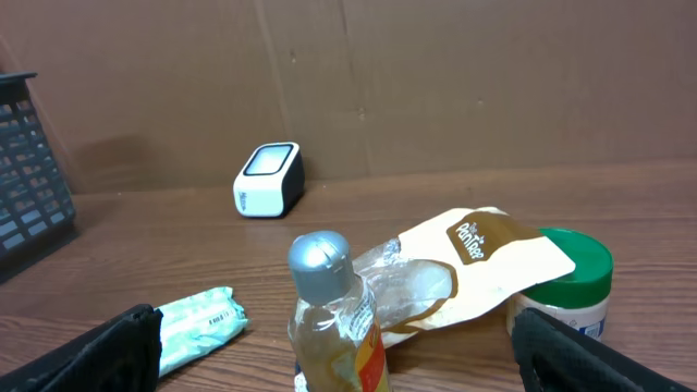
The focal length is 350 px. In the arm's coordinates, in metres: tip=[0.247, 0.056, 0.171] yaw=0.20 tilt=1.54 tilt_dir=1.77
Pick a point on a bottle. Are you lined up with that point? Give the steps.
Bottle: pixel (332, 317)
Going straight down, the gripper lands: below the picture
Error right in the picture ≈ -0.017 m
Error up in the picture ≈ 0.062 m
Picture right, in the arm's axes = (cos(yaw), sin(yaw)) = (cos(0.20), sin(0.20)) = (0.980, 0.199)
Picture up, in the arm's axes = (-sin(yaw), cos(yaw)) = (-0.199, 0.980)
Move = error right × picture right + error up × picture up = -0.017 × (0.980, 0.199) + 0.062 × (-0.199, 0.980) = (-0.029, 0.057) m
Target = tip + move = (0.247, 0.056) + (-0.029, 0.057) = (0.218, 0.113) m
Distance to move = √((-0.029)² + 0.057²) = 0.064 m
Lined up (within 0.02 m)? 0.064 ≥ 0.02, so no
